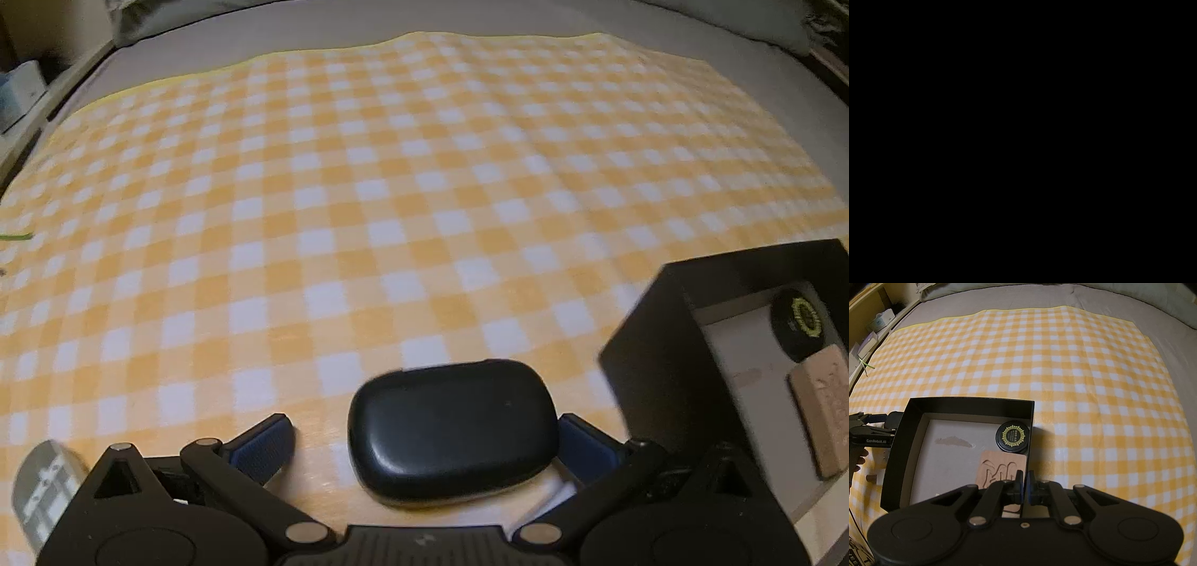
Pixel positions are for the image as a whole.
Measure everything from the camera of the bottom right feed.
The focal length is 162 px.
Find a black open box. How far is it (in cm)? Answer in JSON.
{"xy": [970, 407], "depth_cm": 22.1}
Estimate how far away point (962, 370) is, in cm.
31.5
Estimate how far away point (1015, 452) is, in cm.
22.0
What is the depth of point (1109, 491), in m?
0.205
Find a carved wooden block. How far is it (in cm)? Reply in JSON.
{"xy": [1001, 468], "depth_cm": 21.0}
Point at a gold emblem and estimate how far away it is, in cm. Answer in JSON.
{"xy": [1013, 436], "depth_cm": 22.7}
